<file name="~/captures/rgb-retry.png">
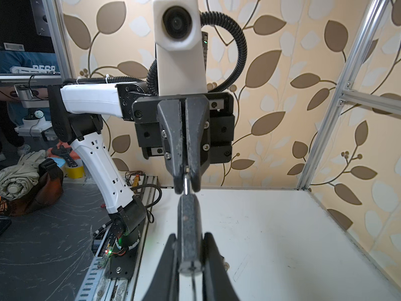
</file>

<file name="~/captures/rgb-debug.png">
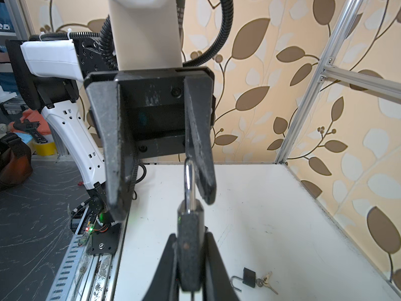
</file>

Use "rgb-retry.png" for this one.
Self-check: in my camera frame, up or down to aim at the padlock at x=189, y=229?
up
